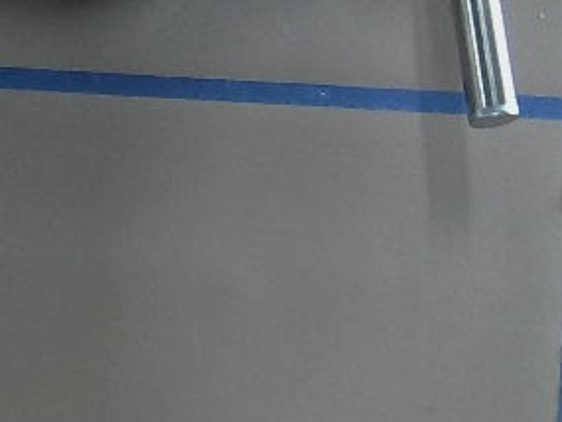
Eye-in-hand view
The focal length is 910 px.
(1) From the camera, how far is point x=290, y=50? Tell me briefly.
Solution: 41.9 cm, roughly.
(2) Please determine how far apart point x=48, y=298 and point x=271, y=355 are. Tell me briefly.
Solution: That's roughly 10.3 cm.
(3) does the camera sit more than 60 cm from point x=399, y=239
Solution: No.
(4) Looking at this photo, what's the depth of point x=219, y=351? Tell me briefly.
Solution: Approximately 40.5 cm.
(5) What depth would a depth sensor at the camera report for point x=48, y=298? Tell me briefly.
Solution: Approximately 40.0 cm.
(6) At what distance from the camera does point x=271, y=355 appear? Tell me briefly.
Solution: Its depth is about 40.7 cm.
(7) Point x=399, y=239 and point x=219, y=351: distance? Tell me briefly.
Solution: About 9.5 cm, straight-line.
